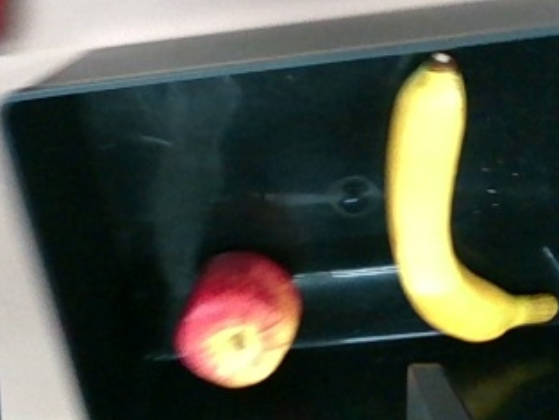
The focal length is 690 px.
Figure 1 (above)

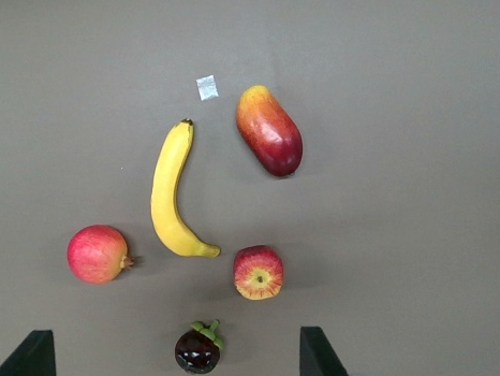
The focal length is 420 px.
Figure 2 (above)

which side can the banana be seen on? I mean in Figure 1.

right

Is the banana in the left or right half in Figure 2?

left

